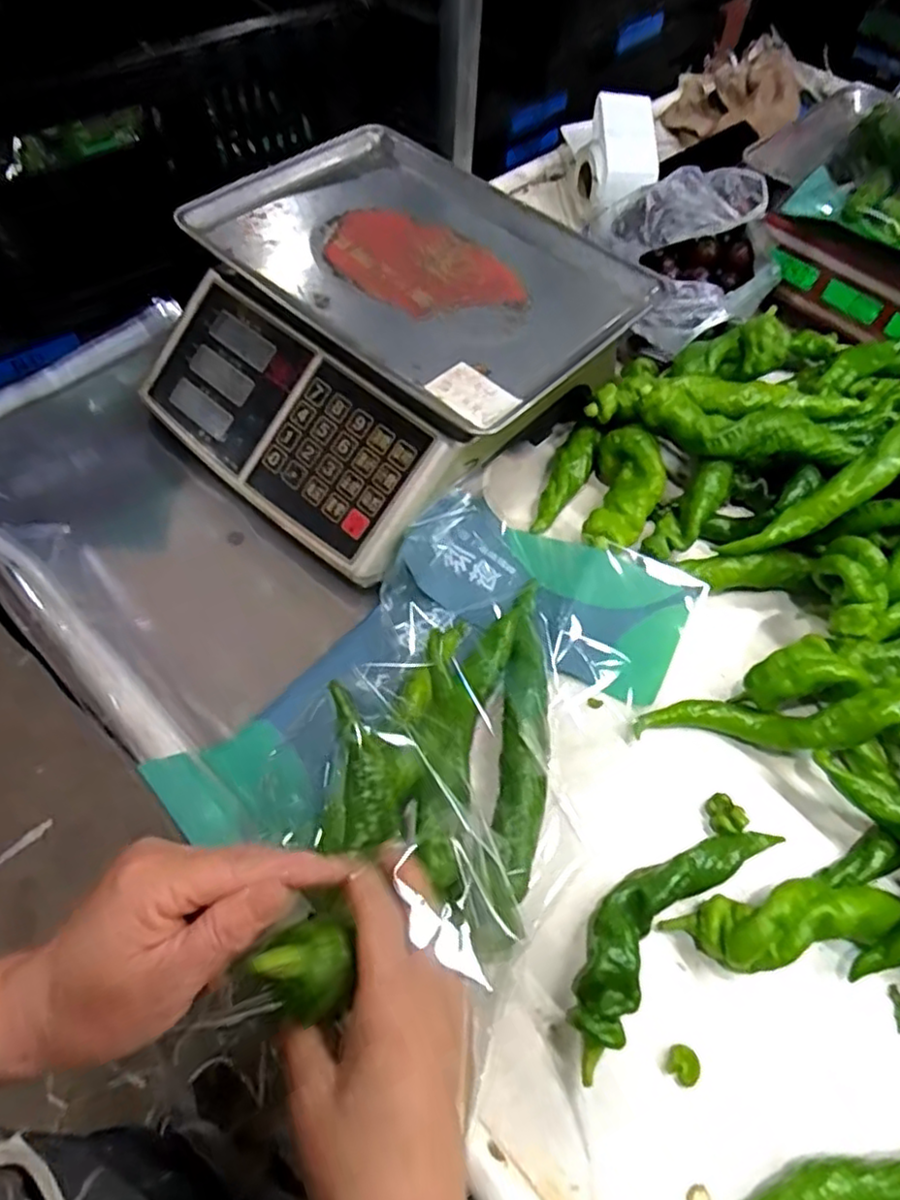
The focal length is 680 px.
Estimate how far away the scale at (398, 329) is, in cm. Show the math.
Edges: (200, 197), (515, 439)
Real span ≈ 32.9 cm
Span in pixels = sqrt((515 - 200)^2 + (439 - 197)^2) = 397 px
Depth = focal length * real span / span in pixels = 680 * 32.9 / 397 = 56.4 cm
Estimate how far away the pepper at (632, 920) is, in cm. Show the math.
Edges: (777, 836), (584, 1085)
Real span ≈ 18.2 cm
Span in pixels = sqrt((777 - 584)^2 + (1085 - 836)^2) = 315 px
Depth = focal length * real span / span in pixels = 680 * 18.2 / 315 = 39.3 cm
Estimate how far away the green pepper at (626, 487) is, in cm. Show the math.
Edges: (637, 424), (616, 548)
Real span ≈ 9.9 cm
Span in pixels = sqrt((637 - 616)^2 + (548 - 424)^2) = 126 px
Depth = focal length * real span / span in pixels = 680 * 9.9 / 126 = 53.4 cm
